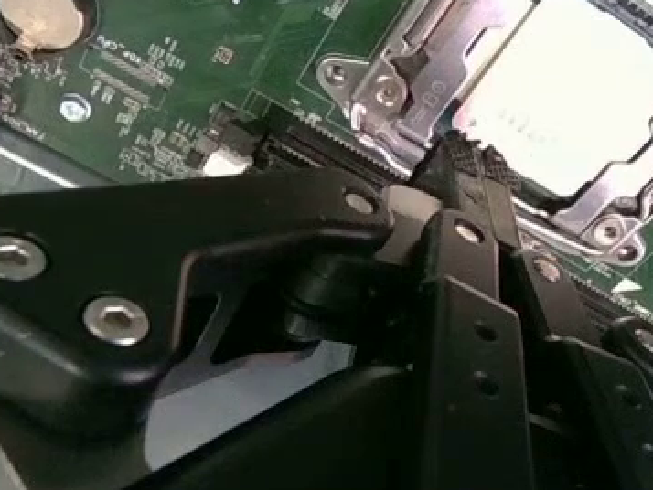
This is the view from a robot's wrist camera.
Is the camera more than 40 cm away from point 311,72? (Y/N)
N

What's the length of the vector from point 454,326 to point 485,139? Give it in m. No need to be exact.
0.09 m

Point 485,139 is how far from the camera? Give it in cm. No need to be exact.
17 cm

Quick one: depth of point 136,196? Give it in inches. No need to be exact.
4 in

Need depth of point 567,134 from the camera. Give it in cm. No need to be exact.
17 cm

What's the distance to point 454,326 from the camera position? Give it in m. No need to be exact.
0.09 m

